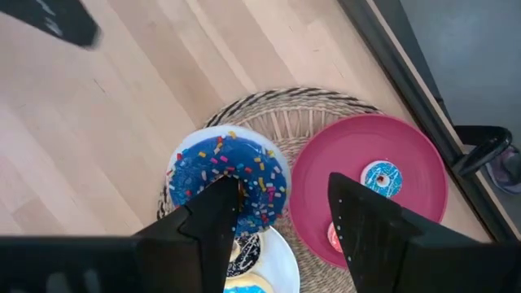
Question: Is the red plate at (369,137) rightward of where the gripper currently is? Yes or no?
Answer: Yes.

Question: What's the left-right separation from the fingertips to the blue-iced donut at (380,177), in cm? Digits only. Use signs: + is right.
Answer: 13.9

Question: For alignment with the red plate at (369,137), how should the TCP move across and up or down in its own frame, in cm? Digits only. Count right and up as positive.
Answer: 12.8, -5.1

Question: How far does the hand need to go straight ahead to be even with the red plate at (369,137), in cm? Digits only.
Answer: 21.6

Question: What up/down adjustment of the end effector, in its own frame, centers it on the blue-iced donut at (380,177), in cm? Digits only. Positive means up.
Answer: -9.6

